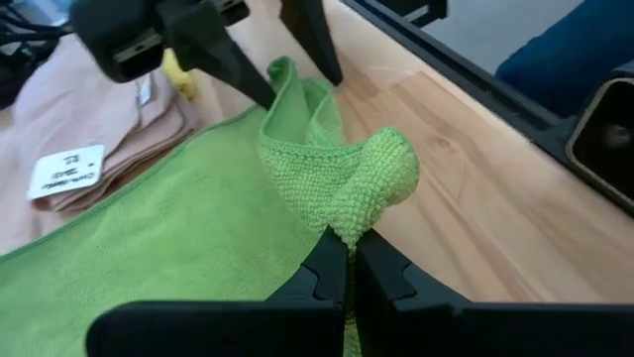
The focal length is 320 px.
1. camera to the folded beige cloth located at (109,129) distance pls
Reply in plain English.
The folded beige cloth located at (109,129) lies at roughly 23.9 centimeters from the camera.
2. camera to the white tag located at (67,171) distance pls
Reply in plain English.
The white tag located at (67,171) lies at roughly 22.3 centimeters from the camera.
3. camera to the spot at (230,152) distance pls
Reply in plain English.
The spot at (230,152) lies at roughly 21.2 centimeters from the camera.
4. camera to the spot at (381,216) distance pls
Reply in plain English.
The spot at (381,216) lies at roughly 15.9 centimeters from the camera.
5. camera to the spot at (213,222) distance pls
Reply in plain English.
The spot at (213,222) lies at roughly 18.5 centimeters from the camera.
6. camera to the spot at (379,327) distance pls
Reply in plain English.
The spot at (379,327) lies at roughly 6.9 centimeters from the camera.
